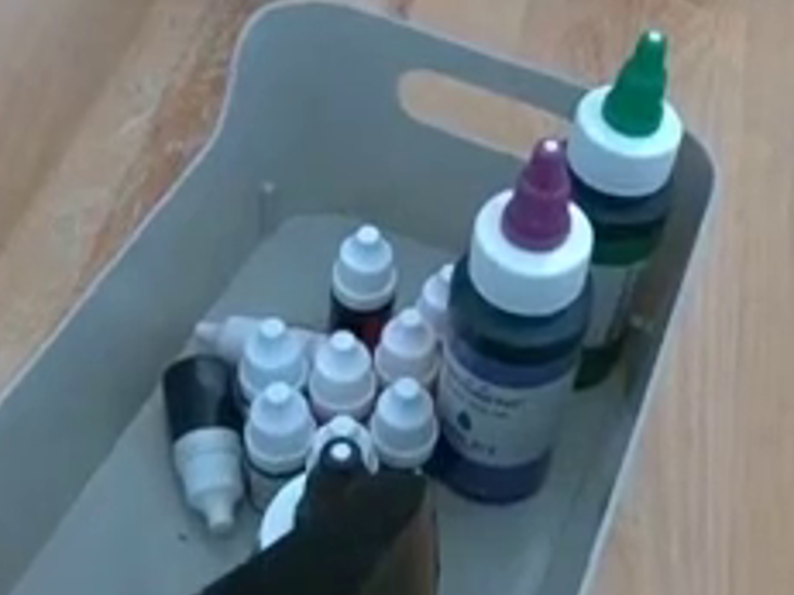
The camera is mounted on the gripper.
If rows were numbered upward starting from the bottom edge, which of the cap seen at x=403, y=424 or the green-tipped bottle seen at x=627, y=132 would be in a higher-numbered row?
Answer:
The green-tipped bottle
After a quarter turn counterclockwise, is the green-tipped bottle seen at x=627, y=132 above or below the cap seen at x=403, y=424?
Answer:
Above
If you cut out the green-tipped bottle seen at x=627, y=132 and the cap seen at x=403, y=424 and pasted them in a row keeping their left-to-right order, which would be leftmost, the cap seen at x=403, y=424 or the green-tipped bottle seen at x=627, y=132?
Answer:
The cap
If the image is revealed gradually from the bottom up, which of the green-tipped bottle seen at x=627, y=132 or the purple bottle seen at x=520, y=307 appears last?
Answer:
The green-tipped bottle
